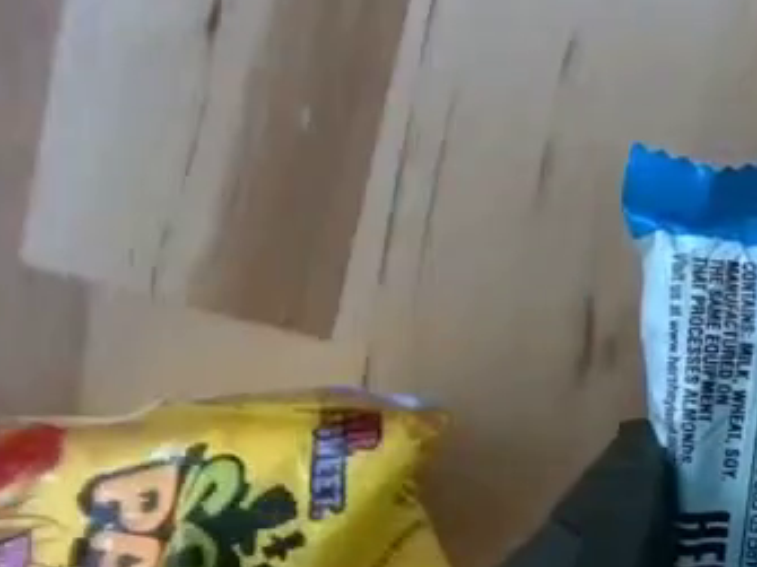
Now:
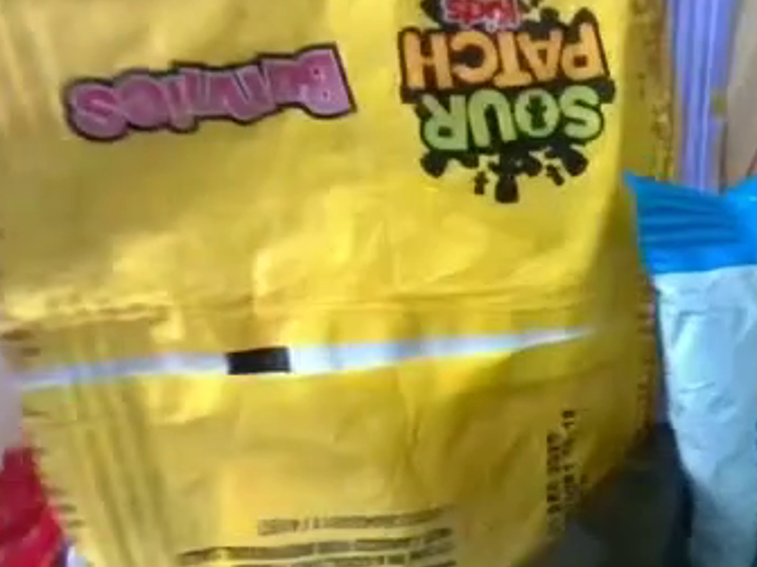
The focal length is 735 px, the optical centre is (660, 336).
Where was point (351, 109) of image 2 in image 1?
out of view
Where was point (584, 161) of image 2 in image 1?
out of view
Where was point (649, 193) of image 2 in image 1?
moved
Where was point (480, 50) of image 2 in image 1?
out of view
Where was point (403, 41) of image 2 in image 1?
out of view
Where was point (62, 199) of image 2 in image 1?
out of view
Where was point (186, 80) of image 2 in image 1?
out of view
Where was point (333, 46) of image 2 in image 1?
out of view
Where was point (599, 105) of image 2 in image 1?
out of view
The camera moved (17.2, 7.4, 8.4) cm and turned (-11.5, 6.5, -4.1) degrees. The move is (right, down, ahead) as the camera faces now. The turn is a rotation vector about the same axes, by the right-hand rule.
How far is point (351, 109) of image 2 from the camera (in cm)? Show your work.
Match in image 1: out of view, so can't triangulate
Depth by eye ≈ 7.6 cm
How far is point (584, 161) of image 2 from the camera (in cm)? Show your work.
Match in image 1: out of view, so can't triangulate
Depth by eye ≈ 8.5 cm
